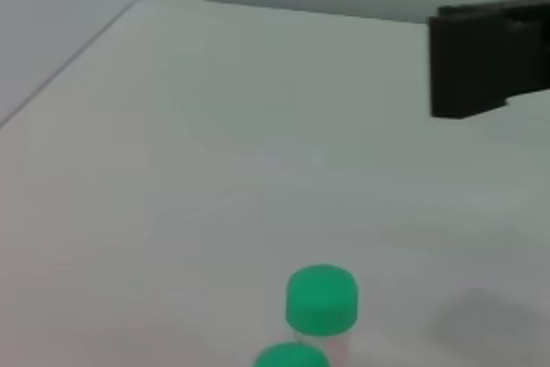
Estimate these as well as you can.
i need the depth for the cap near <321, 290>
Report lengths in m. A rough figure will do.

0.32 m

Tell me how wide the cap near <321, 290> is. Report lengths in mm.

20 mm

